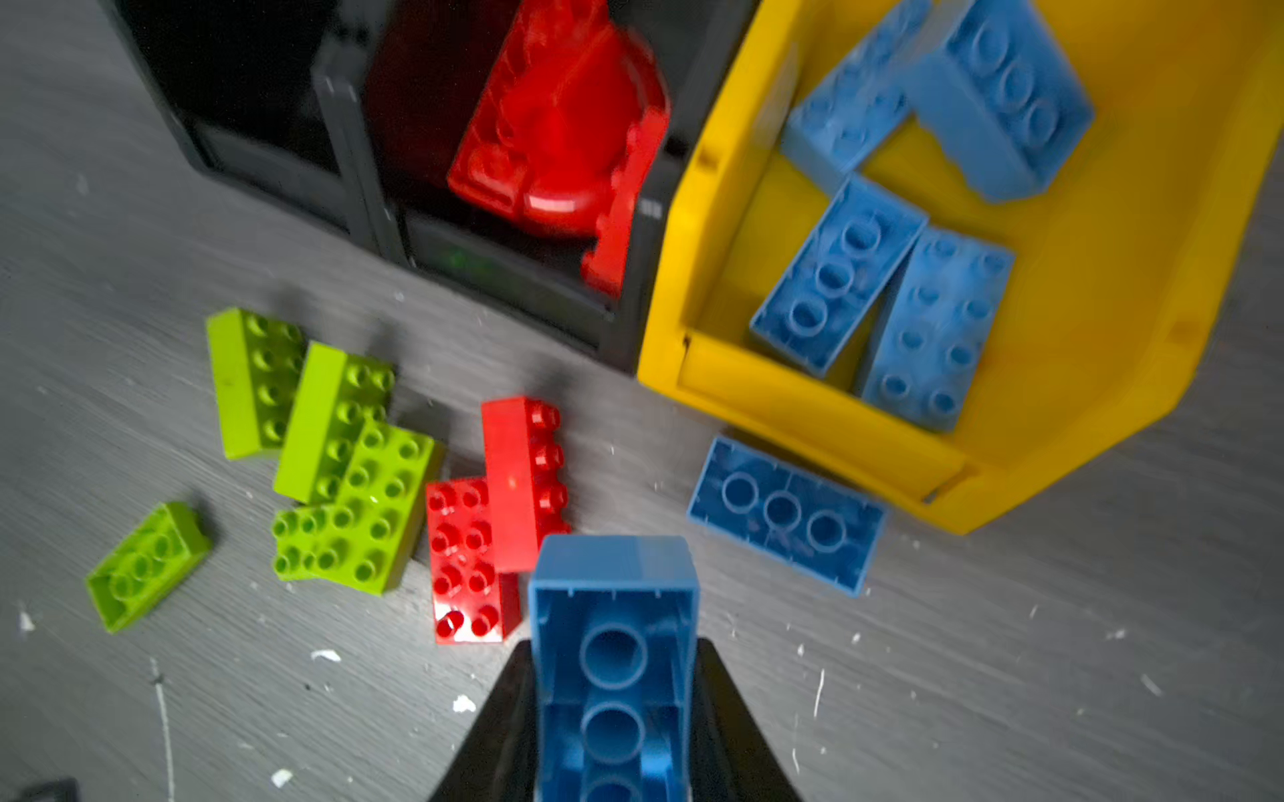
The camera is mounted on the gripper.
[request] If I tell someone to run a cable straight from the camera to one object, which needs more cable, the loose blue brick at (784, 513) or the held blue brick at (612, 590)?
[reply] The loose blue brick
[request] A gripper starting at the camera moves straight at a fixed speed. Which of the loose blue brick at (784, 513) or the held blue brick at (612, 590) takes more time to reach?
[reply] The loose blue brick
